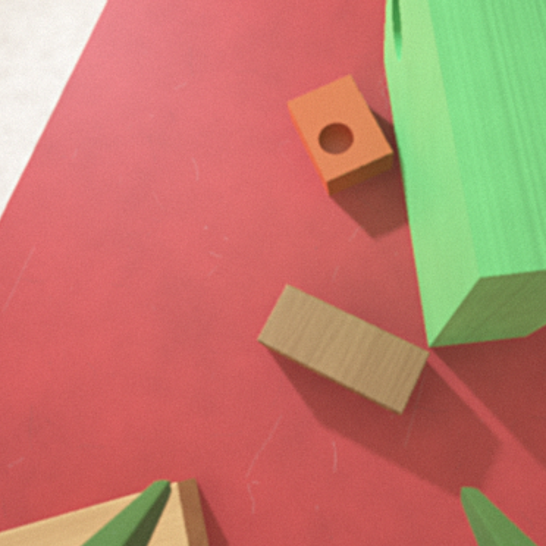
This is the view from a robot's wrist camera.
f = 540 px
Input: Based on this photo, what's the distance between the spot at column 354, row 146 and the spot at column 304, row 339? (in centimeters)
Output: 12.3
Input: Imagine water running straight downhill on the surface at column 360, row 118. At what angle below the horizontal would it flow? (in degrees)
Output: 0
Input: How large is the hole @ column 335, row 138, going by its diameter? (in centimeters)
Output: 2.2
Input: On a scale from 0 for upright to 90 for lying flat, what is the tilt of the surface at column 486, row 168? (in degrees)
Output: 90
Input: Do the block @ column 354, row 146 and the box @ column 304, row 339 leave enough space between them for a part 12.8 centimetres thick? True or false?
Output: False
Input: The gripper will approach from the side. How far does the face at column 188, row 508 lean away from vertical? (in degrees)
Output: 1
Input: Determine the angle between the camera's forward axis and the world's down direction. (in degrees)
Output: 19
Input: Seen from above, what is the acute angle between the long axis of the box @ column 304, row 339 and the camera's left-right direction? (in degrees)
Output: 29
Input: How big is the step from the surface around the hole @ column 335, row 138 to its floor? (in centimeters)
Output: 1.2
